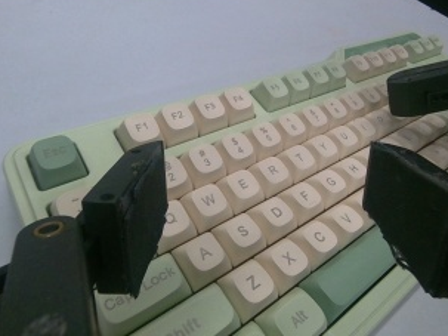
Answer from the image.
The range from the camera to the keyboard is 5 inches.
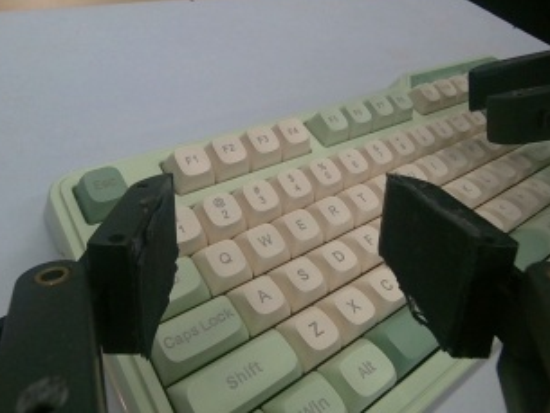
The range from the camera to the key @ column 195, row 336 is 5 inches.
